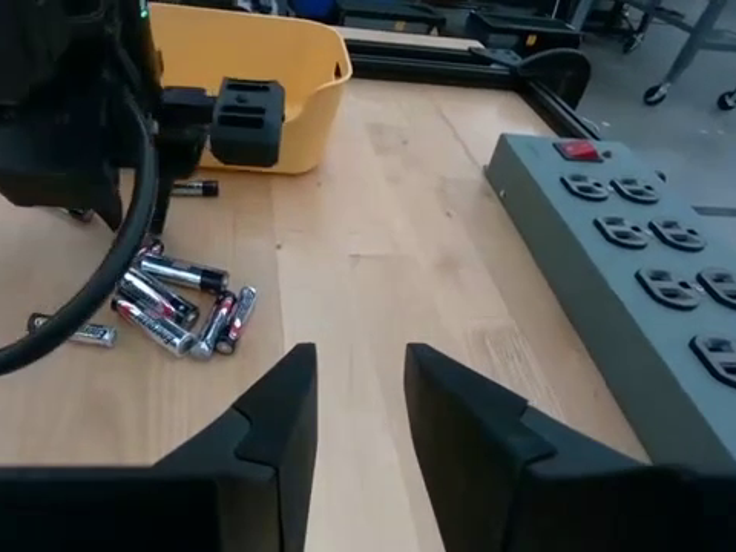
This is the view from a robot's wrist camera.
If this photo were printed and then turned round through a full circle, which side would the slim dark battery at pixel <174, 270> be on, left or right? left
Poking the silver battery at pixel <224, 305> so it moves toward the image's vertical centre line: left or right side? left
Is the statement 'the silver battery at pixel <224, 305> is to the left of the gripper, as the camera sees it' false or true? true
